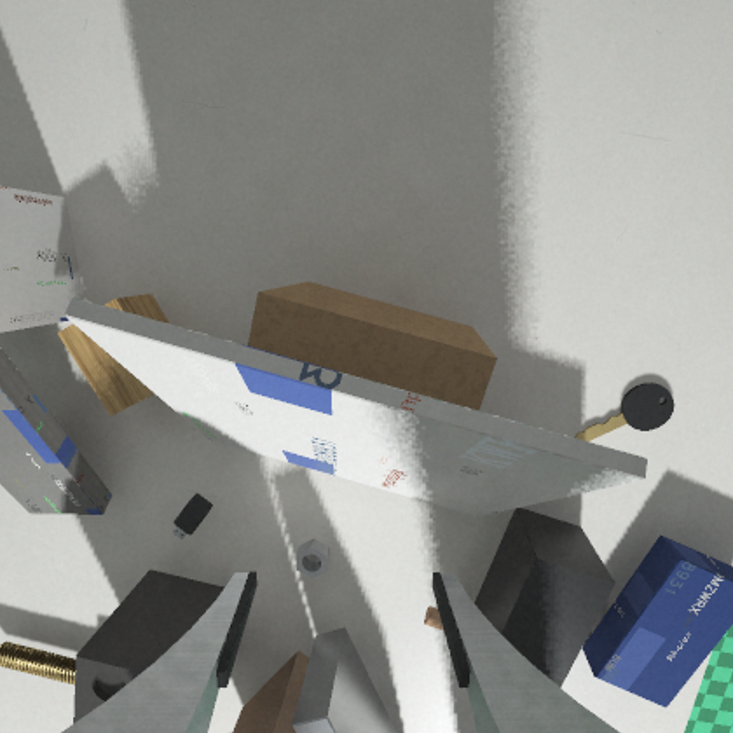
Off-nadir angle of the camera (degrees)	13
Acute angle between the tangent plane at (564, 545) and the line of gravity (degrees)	0
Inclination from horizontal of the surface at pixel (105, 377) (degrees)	0
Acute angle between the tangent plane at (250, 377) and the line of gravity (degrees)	33
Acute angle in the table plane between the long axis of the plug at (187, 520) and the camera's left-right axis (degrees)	52
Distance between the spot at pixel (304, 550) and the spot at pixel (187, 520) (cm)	7.7
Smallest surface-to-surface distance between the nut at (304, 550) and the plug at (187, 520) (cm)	6.0
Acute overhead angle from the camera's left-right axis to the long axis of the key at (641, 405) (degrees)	39
